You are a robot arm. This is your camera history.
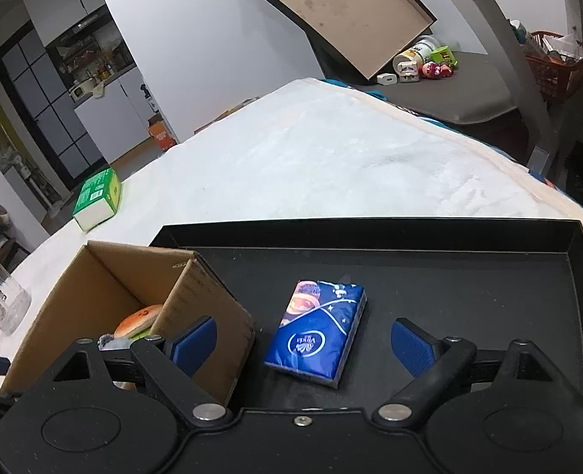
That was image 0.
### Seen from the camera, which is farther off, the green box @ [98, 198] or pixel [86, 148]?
pixel [86, 148]

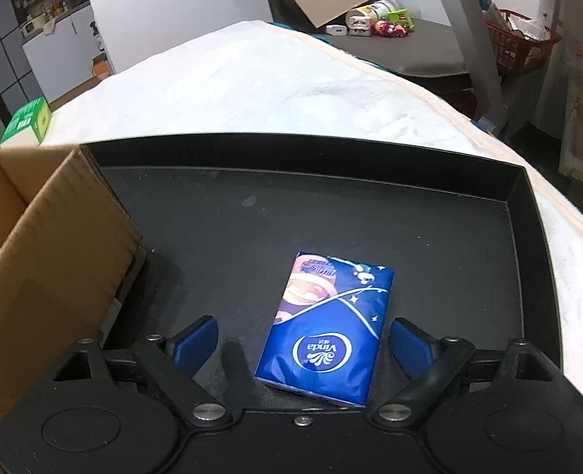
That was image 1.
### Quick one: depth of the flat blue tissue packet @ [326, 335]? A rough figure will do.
12 cm

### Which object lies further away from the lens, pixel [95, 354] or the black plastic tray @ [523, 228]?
the black plastic tray @ [523, 228]

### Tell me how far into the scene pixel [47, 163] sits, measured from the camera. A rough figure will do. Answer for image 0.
241 cm

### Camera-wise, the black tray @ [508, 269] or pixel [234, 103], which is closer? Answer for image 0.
the black tray @ [508, 269]

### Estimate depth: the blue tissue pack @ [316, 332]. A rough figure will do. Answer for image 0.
18 cm

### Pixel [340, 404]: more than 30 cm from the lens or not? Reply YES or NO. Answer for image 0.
NO

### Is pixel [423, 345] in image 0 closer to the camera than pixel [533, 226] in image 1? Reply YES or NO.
YES

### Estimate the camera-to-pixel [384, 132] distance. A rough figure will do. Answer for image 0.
35 cm

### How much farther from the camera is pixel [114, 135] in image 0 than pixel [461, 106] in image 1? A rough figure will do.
179 cm

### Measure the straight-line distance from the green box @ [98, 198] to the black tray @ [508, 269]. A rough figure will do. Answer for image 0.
63 cm

